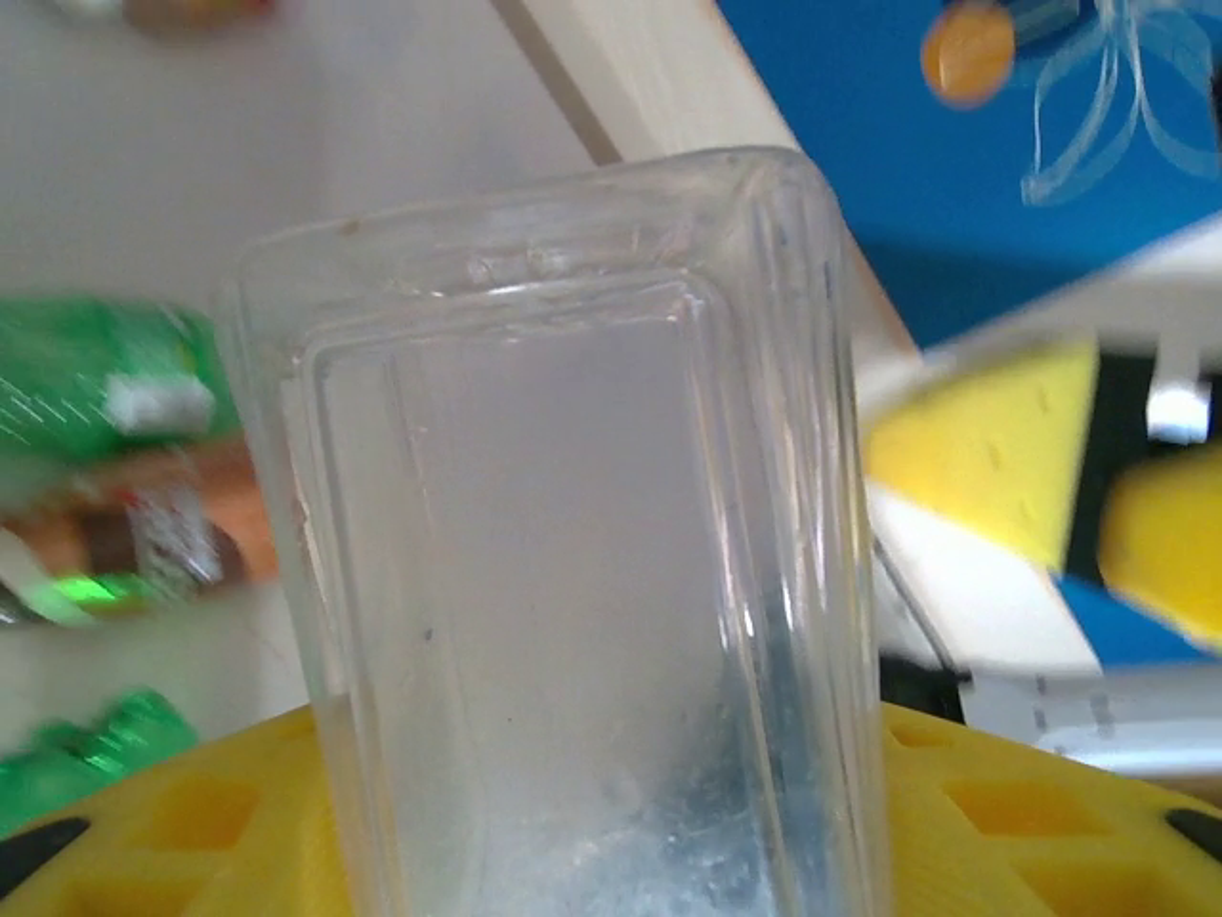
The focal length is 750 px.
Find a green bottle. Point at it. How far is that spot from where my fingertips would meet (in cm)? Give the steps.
Where the fingertips would meet: pixel (624, 737), depth ≈ 9.4 cm
Green bottle: pixel (104, 377), depth ≈ 25.6 cm
Forward = object depth - fingertip depth = 25.6 - 9.4 = 16.2 cm
Right of the fingertips ≈ -17.7 cm
Down from the fingertips ≈ -6.2 cm
Distance = √(forward² + right² + down²) = √(16.2² + (-17.7)² + (-6.2)²) = 24.8 cm
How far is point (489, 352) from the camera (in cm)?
7.0
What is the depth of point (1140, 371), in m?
0.18
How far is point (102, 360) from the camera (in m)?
0.26
